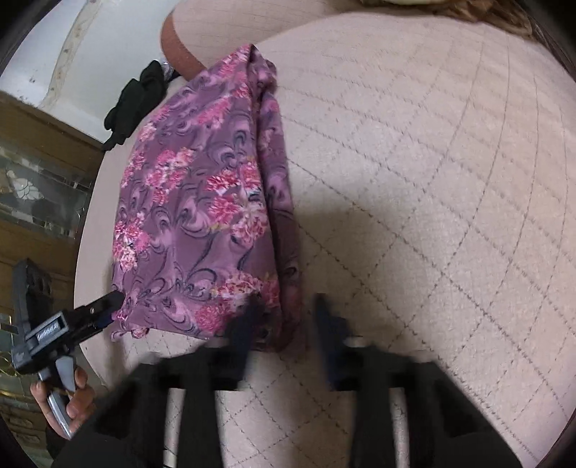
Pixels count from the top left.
Is the surface at x=252, y=104 nearer the camera than the surface at x=139, y=174 is? -> yes
Judge whether the surface at x=163, y=266 lies more than 0.06 m away from the camera. -> yes
Give me the direct distance from the surface at x=420, y=122 to the surface at x=256, y=212. (in metres) -> I'd say 0.130 m.
Based on this photo, what's the distance between the surface at x=167, y=307 and the surface at x=163, y=266 (metres)? -> roughly 0.031 m
From where this photo was taken, how far away is the surface at x=294, y=279 (metres)? -> I'd say 0.128 m.
What's the distance from my viewpoint to the surface at x=256, y=212 (metres)? -> Around 0.126 m.
How far back from the lens is the surface at x=420, y=122 (metres)? -> Close to 0.118 m.
For this image, determine the depth of the surface at x=167, y=307. (in metres) -> 0.131 m, roughly.
